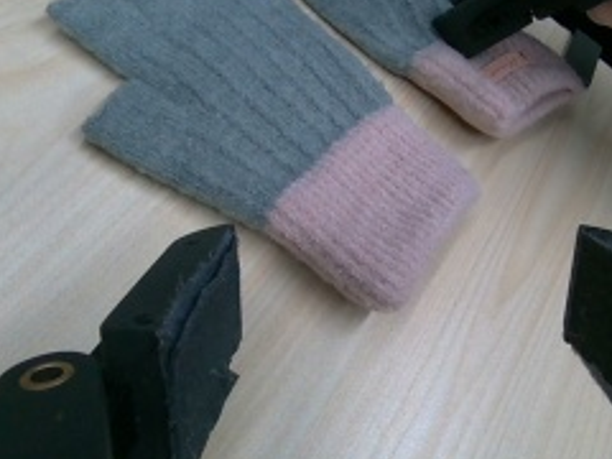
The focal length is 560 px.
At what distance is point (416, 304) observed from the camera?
19.8cm

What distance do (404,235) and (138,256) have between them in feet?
0.277

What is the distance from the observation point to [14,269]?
161mm

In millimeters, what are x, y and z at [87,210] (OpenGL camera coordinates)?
(-66, 6, -175)

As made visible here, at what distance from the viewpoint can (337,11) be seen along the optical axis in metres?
0.244

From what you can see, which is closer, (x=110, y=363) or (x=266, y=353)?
(x=110, y=363)

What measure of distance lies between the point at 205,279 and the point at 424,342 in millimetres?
124

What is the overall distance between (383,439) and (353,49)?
0.536 ft

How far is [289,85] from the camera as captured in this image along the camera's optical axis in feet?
0.688

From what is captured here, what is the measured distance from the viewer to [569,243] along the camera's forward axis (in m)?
0.238

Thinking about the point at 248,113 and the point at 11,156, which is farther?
the point at 248,113

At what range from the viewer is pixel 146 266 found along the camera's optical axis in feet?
0.568

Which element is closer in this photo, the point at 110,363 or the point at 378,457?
the point at 110,363

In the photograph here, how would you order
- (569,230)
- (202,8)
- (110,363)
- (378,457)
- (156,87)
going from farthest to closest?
(569,230) > (202,8) > (156,87) > (378,457) > (110,363)

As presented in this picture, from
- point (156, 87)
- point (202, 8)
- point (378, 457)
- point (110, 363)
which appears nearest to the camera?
point (110, 363)

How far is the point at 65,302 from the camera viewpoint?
6.34 inches

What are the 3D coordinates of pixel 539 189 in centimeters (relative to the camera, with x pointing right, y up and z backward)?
(10.8, 1.8, -24.7)

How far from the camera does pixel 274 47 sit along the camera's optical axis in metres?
0.218

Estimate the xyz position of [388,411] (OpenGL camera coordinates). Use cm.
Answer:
(2.7, -5.9, -17.6)

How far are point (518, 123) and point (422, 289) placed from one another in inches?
3.90

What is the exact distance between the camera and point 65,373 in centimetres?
7.0

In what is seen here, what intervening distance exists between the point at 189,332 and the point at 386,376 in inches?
4.60

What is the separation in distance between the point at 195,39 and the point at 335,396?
0.447 ft
